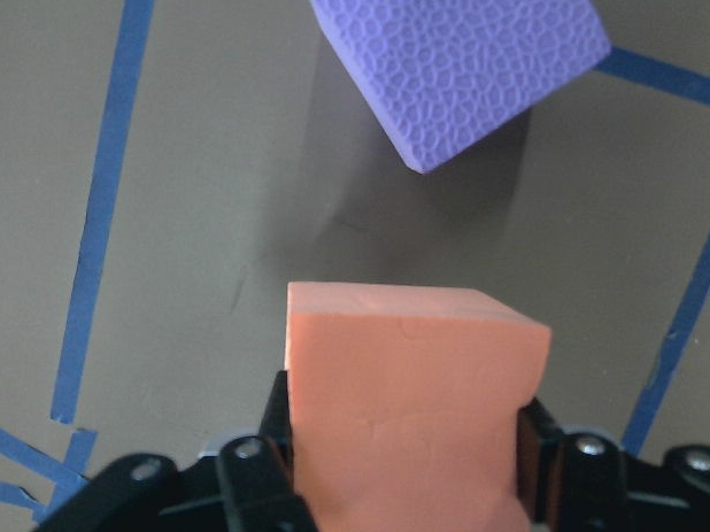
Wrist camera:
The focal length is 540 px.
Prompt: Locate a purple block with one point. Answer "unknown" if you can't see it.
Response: (x=454, y=61)

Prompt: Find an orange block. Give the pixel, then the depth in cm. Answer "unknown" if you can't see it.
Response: (x=408, y=407), 13 cm

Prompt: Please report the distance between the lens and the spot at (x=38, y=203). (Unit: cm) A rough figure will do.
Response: 21 cm

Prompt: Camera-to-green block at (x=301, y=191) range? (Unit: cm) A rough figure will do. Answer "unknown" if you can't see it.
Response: unknown

